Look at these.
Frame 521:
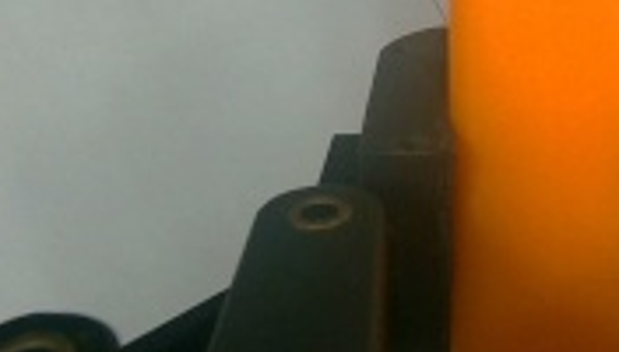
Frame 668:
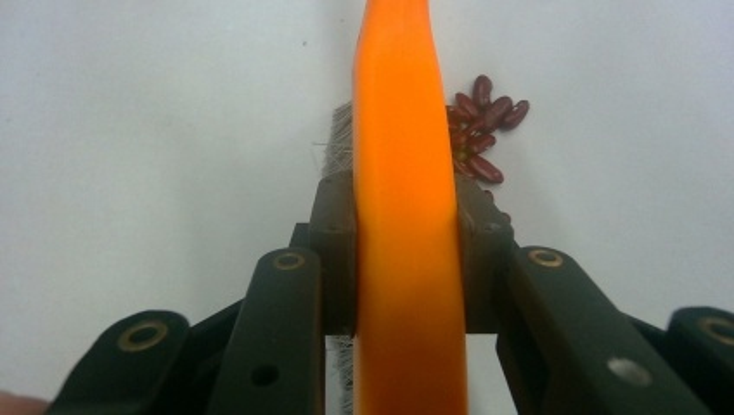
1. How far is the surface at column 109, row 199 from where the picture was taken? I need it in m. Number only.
0.157
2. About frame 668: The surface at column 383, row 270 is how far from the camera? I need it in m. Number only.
0.079
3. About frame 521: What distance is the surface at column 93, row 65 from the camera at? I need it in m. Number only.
0.196
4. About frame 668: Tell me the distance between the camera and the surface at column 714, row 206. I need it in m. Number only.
0.137
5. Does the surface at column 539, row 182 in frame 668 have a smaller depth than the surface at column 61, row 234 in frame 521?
yes
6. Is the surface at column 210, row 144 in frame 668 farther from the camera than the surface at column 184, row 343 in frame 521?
yes
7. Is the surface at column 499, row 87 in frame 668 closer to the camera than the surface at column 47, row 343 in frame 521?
no
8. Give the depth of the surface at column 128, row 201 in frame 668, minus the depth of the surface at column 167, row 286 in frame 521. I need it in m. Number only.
-0.026
